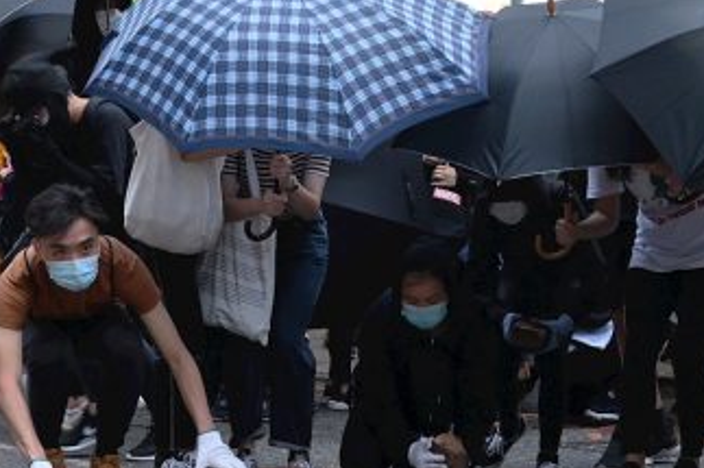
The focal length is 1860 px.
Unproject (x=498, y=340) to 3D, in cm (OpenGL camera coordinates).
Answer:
(51, -38, -665)

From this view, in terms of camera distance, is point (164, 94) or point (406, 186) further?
point (406, 186)

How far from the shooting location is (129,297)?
6120 millimetres

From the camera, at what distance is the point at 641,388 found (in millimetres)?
6766

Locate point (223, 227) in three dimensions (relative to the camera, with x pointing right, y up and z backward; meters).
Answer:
(-0.45, 0.02, -6.51)

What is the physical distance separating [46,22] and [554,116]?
239 centimetres

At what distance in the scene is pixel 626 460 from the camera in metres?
6.73

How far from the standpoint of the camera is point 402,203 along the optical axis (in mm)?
7078

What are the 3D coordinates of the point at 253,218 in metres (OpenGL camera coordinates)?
(-0.34, 0.05, -6.51)

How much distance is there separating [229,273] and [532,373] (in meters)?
1.33

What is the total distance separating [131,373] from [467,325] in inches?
46.9

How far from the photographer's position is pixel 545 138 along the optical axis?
234 inches

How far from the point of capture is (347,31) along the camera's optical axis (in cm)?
602

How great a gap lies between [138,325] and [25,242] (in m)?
0.75

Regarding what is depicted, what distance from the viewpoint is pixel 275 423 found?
6.83 meters

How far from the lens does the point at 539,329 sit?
22.0 ft

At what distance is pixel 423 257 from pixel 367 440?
2.25 feet

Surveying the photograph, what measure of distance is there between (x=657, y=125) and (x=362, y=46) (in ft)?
3.14

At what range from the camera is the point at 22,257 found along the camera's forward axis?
20.3ft
